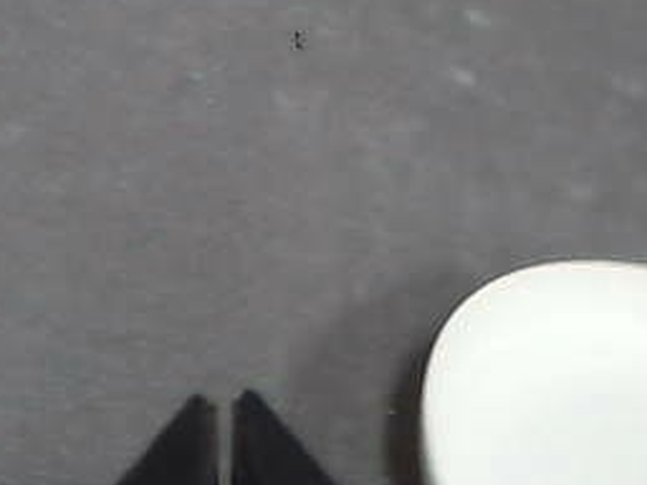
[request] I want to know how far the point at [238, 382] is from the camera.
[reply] The depth is 30.9 centimeters.
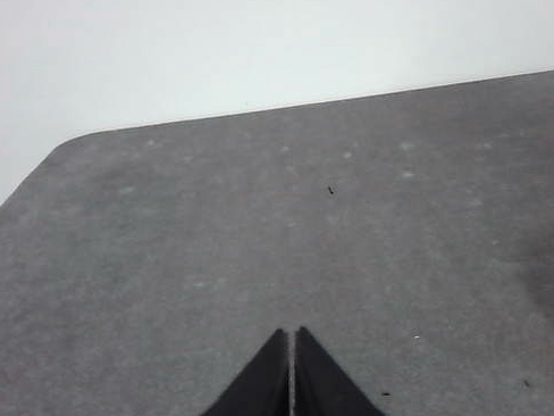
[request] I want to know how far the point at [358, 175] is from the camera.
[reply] The depth is 51.3 centimeters.
